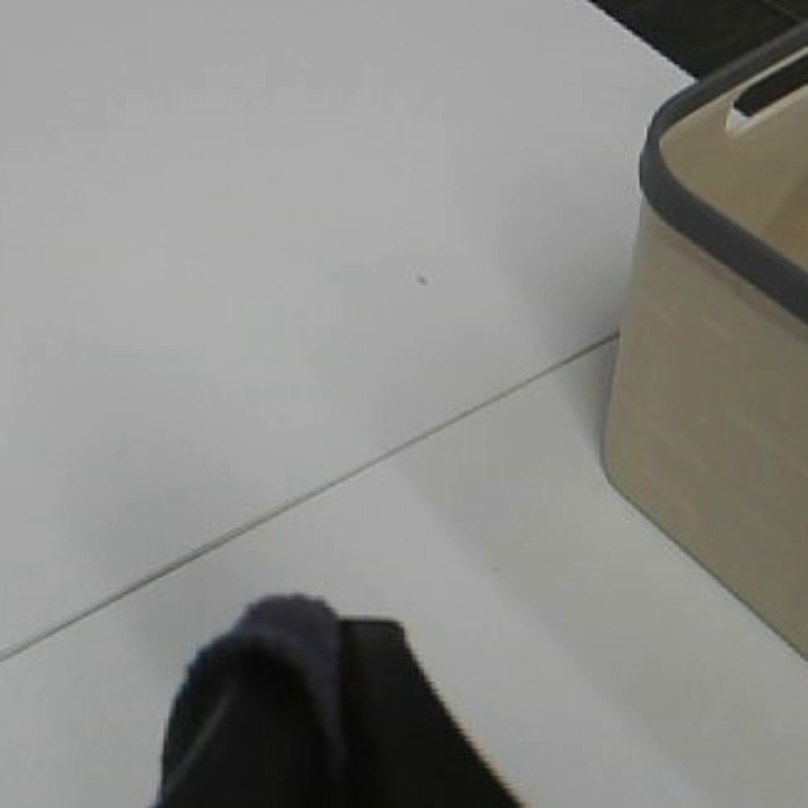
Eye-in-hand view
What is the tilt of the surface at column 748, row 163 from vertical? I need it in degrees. 5°
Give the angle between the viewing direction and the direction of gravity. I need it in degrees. 39°
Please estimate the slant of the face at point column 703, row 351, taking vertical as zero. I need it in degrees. 4°
